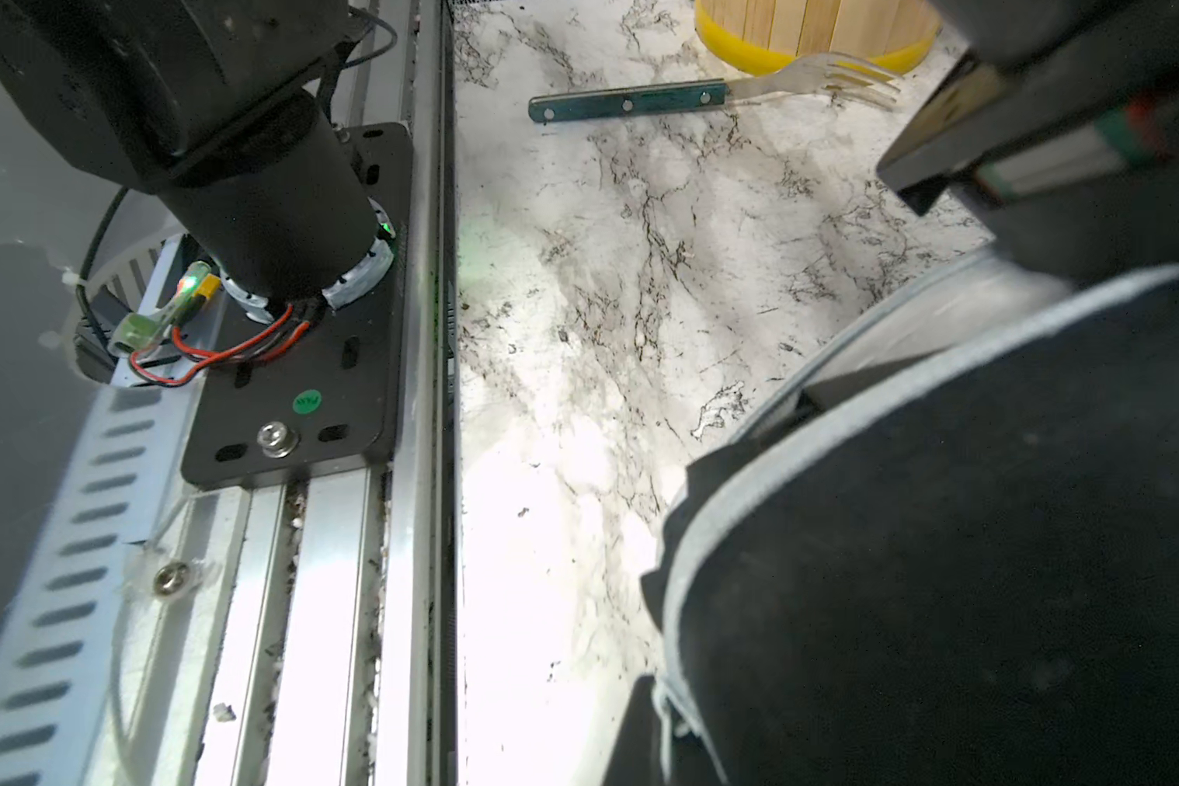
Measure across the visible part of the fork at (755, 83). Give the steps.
Physical span ≈ 20.7 cm
Edges: (579, 91), (893, 78)
Span in the image = √((893 - 579)² + (91 - 78)²) = 314 px
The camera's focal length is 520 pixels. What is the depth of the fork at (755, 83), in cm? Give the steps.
Distance from the camera = focal length · physical span / span in the image = 520 · 20.7 / 314 = 34.3 cm
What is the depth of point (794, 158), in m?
0.31
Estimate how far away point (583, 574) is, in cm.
18.2
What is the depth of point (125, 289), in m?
0.25
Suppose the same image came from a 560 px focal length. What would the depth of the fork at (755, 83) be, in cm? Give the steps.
Distance from the camera = focal length · physical span / span in the image = 560 · 20.7 / 314 = 36.9 cm
